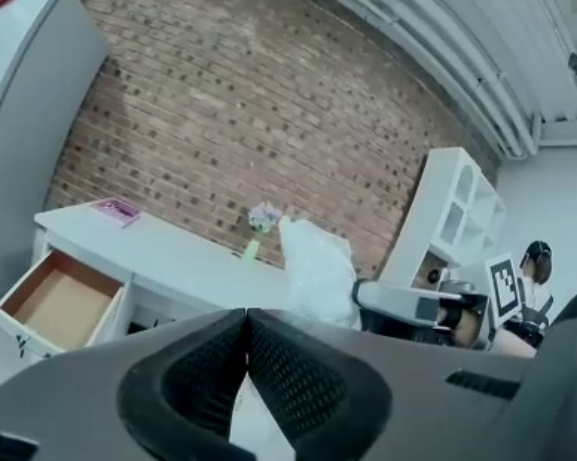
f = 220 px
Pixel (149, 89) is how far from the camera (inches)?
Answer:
37.5 in
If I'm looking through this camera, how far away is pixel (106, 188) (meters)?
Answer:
0.996 m
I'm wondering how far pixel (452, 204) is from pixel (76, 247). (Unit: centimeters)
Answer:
213.5 cm
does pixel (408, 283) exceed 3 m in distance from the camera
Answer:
No
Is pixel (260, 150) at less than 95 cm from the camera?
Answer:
No
